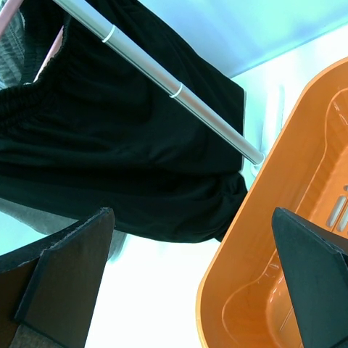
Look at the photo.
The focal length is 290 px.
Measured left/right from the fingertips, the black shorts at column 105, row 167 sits 11.5 centimetres to the left.
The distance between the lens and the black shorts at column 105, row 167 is 37.2 centimetres.
